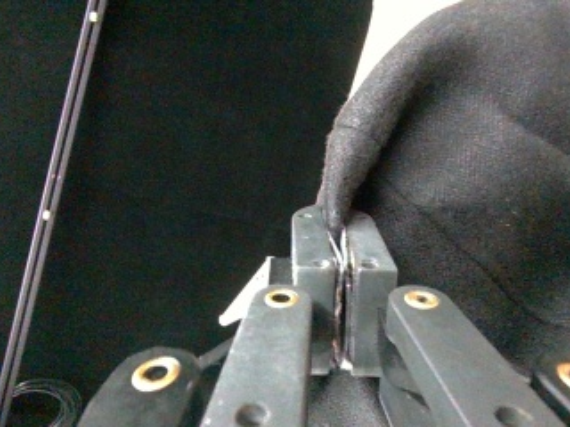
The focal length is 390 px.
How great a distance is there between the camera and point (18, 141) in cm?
102.6

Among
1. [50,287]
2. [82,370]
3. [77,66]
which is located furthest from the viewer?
[82,370]

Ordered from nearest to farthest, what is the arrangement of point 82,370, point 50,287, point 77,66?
point 77,66 < point 50,287 < point 82,370

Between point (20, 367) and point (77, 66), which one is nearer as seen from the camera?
point (77, 66)

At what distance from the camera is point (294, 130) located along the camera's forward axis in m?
1.358

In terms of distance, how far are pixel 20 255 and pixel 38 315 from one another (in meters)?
0.208

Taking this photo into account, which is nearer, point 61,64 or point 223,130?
point 61,64

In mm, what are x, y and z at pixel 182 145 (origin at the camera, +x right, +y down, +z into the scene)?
(-320, -215, 1223)

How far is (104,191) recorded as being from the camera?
3.807 ft

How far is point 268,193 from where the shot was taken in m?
1.377

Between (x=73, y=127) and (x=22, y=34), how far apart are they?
244 millimetres

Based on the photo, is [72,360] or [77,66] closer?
[77,66]

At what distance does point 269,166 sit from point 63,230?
2.187 ft

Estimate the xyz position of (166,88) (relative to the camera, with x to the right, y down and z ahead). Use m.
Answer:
(-0.352, -0.375, 1.162)

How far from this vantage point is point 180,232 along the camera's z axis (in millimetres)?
1289

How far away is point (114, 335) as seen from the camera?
4.228ft

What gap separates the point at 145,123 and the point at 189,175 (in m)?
0.204

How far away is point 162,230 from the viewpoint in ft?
4.145

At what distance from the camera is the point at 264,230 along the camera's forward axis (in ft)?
4.612

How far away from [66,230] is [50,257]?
0.091 meters

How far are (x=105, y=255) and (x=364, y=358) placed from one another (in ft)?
4.162

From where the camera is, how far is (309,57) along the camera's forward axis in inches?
51.78

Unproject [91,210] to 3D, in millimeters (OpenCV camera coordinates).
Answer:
(-573, -8, 1161)
